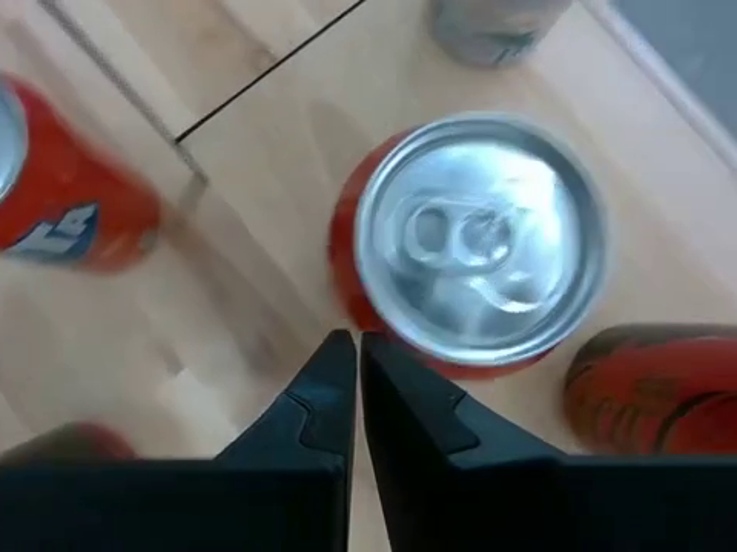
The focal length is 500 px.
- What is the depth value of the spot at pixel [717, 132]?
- 30.1 centimetres or so.
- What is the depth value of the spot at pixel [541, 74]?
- 24.2 centimetres or so.
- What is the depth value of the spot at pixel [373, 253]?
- 12.8 centimetres or so.
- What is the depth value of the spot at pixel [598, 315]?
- 23.7 centimetres or so.
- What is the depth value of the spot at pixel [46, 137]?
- 15.5 centimetres or so.
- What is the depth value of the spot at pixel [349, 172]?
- 23.1 centimetres or so.
